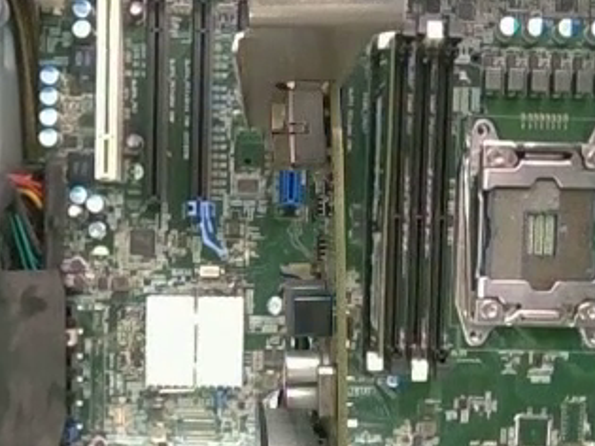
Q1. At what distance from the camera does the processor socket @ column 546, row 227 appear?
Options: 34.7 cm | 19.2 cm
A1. 34.7 cm

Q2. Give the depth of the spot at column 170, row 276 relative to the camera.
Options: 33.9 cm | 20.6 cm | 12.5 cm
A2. 33.9 cm

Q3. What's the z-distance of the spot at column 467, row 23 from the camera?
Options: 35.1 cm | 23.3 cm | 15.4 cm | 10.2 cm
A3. 35.1 cm

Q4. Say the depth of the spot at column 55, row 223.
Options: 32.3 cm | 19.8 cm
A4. 32.3 cm

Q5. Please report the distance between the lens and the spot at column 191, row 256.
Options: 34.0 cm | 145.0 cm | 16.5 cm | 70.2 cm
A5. 34.0 cm

